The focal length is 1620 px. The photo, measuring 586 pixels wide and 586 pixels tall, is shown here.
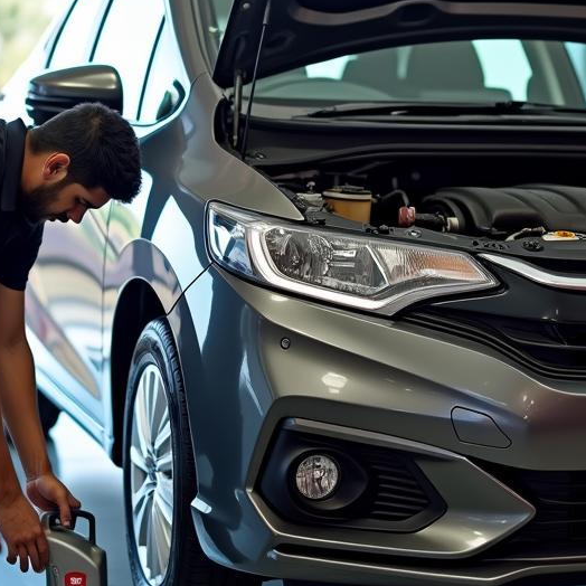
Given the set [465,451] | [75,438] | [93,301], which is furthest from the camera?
[75,438]

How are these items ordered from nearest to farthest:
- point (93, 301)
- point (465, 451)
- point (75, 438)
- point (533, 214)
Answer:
point (465, 451)
point (533, 214)
point (93, 301)
point (75, 438)

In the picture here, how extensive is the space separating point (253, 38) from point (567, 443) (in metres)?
1.23

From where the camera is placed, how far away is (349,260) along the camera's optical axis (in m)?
3.12

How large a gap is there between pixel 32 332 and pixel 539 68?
5.83 feet

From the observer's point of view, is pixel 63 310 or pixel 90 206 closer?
pixel 90 206

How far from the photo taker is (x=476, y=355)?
9.82 feet

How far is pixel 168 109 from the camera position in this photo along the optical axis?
3.88 m

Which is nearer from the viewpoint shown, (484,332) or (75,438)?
(484,332)

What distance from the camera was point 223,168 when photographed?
3453mm

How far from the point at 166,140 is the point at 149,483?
2.58 ft

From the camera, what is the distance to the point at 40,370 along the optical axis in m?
5.16

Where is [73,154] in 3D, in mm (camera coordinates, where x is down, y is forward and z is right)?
(-276, 3254, -437)

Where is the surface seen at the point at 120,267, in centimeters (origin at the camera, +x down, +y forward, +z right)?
(-6, 391, -41)

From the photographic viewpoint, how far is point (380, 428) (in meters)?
2.98

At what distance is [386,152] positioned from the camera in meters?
3.67

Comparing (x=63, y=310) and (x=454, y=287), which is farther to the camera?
(x=63, y=310)

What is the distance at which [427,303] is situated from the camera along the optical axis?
306 centimetres

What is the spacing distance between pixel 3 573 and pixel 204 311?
1281mm

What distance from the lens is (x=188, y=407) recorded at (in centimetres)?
331

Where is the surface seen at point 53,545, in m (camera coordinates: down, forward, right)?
(0.53, 3.50, -0.51)

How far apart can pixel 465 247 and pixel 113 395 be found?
1258 mm

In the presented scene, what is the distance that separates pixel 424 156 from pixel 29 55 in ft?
7.51
